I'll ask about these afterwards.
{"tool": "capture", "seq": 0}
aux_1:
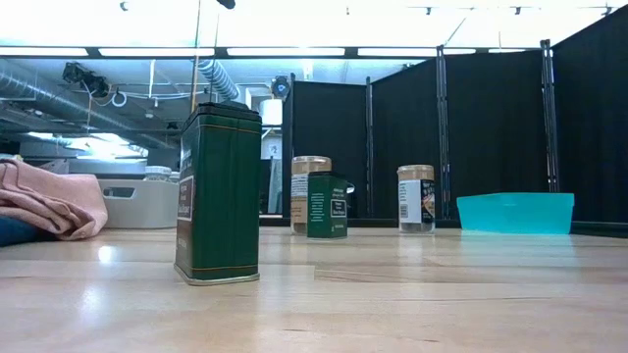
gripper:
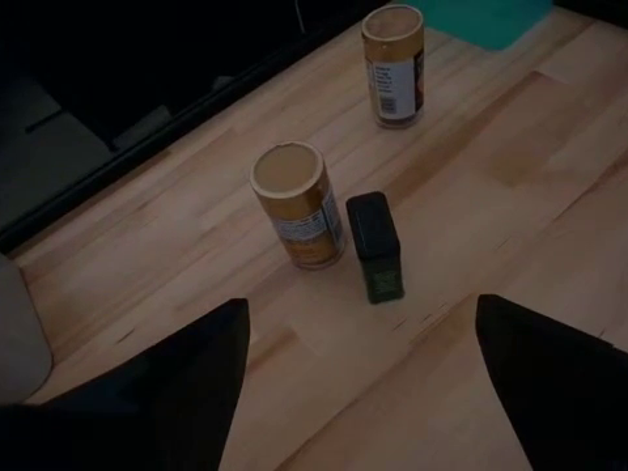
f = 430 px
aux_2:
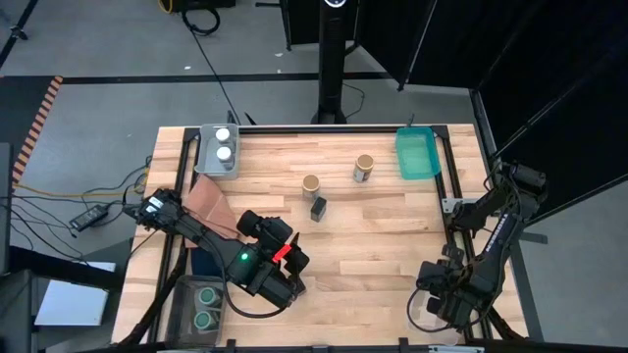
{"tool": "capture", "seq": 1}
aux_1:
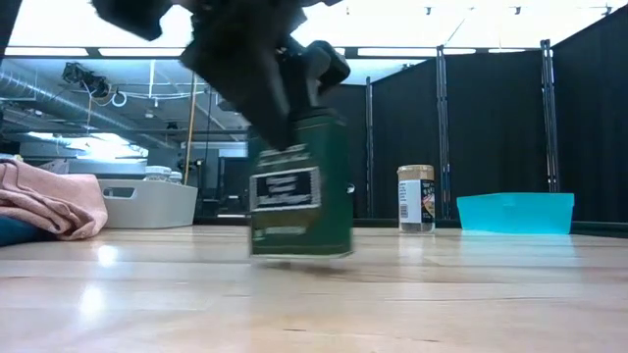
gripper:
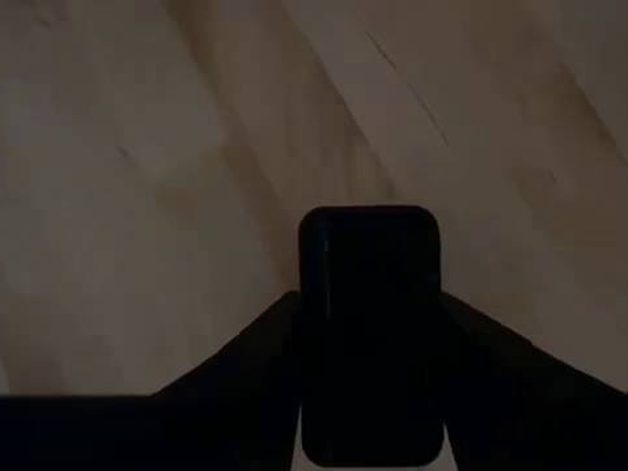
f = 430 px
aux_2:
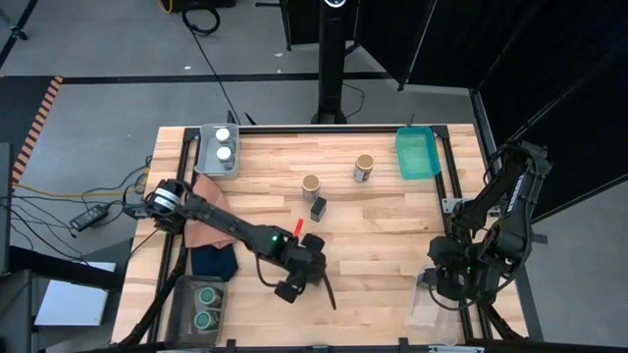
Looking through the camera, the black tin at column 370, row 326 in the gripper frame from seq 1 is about 9.3 cm away.
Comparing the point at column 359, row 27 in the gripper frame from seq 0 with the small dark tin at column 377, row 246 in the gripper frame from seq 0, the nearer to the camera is the small dark tin at column 377, row 246 in the gripper frame from seq 0.
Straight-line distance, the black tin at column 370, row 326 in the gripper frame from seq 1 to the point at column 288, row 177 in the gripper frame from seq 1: 10.7 cm.
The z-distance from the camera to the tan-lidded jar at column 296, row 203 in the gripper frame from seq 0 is 31.4 cm.
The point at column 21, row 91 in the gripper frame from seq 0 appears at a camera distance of 243.9 cm.
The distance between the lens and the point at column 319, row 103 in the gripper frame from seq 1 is 18.8 cm.
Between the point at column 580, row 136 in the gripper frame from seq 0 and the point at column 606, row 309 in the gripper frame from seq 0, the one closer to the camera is the point at column 606, row 309 in the gripper frame from seq 0.
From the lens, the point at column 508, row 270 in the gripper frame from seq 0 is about 35.6 cm away.
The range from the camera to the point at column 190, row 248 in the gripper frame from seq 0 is 44.8 cm.
